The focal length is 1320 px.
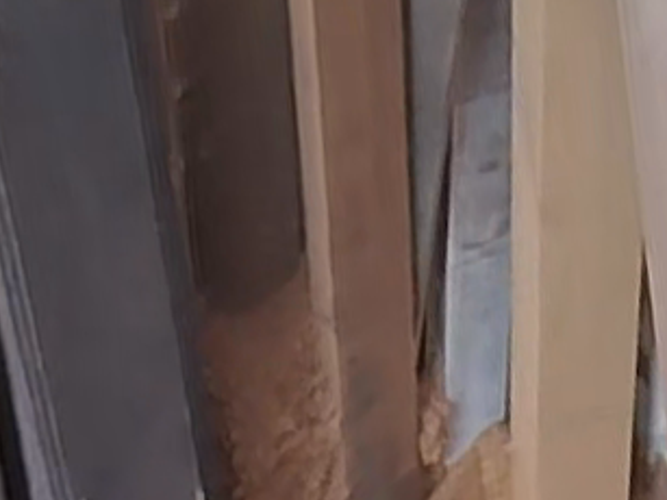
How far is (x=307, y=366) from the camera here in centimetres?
111.8

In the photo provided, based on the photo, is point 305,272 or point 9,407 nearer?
point 9,407

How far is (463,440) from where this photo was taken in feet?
4.172

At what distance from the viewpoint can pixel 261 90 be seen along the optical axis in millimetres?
1051

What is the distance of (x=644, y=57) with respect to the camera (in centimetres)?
99.0

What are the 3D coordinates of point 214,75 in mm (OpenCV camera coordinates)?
(-91, -133, 1030)

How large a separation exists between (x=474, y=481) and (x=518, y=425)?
0.262 feet

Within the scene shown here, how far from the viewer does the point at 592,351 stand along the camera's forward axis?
1.202m

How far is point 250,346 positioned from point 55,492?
22.7 centimetres

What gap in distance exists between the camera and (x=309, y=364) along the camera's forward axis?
1.119 metres

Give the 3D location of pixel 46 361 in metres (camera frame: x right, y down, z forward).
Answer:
(-0.192, 0.076, 0.891)

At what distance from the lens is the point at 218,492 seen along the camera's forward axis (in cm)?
103.5

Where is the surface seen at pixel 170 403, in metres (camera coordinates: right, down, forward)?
(-0.119, 0.112, 0.963)

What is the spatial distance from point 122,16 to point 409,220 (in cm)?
35.6

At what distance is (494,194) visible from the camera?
1.175m

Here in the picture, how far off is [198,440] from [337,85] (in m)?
0.295

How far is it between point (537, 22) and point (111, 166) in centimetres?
37.9

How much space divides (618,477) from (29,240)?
2.191ft

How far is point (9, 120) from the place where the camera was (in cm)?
83.8
